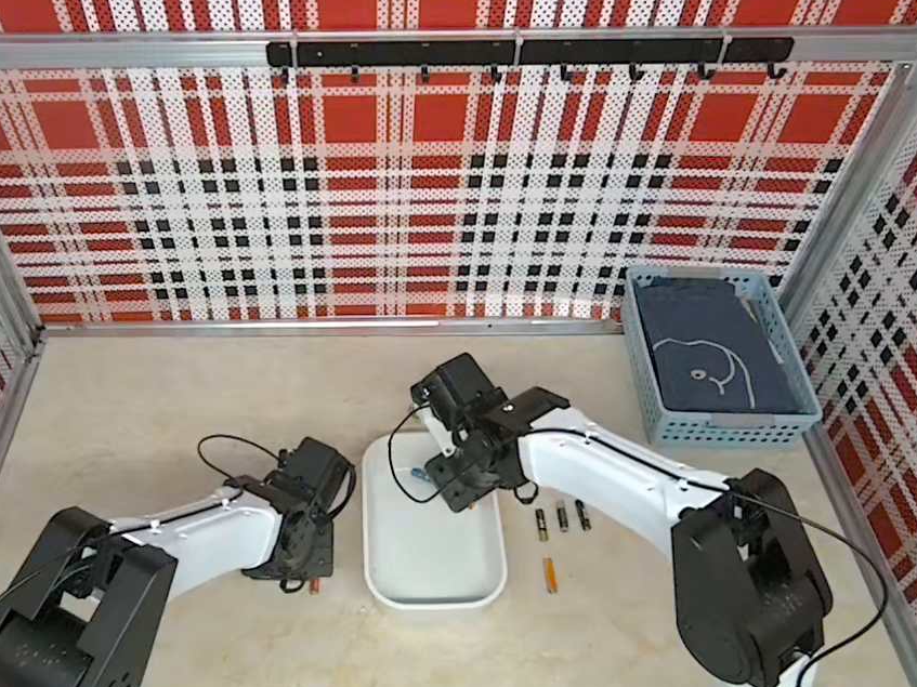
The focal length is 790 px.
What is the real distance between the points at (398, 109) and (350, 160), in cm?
9.9
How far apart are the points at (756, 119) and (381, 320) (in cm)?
59.2
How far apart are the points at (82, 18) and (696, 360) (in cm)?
87.7
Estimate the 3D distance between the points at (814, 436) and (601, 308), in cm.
36.2
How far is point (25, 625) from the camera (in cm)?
51.0
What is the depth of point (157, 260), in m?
1.20
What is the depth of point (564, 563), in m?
0.99
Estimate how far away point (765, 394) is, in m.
1.05
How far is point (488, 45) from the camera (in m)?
0.89
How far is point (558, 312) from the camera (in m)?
1.28
